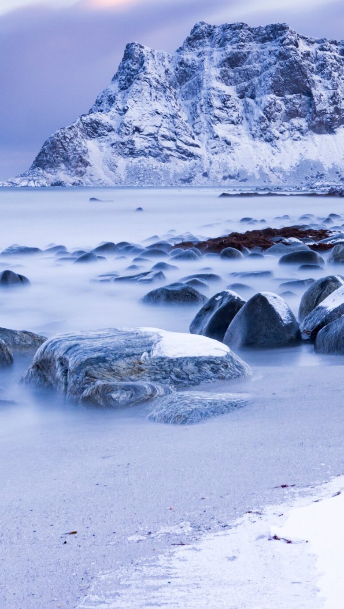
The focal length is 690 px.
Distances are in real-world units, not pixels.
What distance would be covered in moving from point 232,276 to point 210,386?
5.31 m

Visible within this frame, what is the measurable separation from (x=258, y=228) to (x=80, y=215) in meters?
15.1

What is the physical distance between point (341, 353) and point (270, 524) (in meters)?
3.37

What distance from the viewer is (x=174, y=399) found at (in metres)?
4.08

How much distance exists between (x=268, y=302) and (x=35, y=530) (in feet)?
12.1

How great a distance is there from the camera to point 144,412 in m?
4.17

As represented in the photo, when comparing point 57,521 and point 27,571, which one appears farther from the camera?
point 57,521

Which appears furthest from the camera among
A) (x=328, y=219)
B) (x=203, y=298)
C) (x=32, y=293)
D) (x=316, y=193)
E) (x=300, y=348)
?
(x=316, y=193)

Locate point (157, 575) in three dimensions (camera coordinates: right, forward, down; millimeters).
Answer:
(-38, 1944, 707)

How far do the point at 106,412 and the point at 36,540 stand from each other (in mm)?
1900

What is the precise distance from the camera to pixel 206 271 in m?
10.9

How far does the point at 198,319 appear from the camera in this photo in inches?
260

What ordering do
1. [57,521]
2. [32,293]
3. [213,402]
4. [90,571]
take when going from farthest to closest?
[32,293]
[213,402]
[57,521]
[90,571]

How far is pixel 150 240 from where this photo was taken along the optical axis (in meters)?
18.4

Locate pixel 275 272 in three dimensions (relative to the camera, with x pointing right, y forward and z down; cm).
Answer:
(152, 1019, -48)

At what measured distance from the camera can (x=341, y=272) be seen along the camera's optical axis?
9986 millimetres

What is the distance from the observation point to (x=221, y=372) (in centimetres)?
473

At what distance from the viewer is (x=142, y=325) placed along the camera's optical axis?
7272 mm

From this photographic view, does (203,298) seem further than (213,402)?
Yes

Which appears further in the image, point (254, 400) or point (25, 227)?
point (25, 227)

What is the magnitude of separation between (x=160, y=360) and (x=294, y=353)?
142 cm

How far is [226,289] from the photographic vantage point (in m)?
7.06

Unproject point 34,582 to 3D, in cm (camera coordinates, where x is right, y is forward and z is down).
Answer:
(-38, 204, 76)
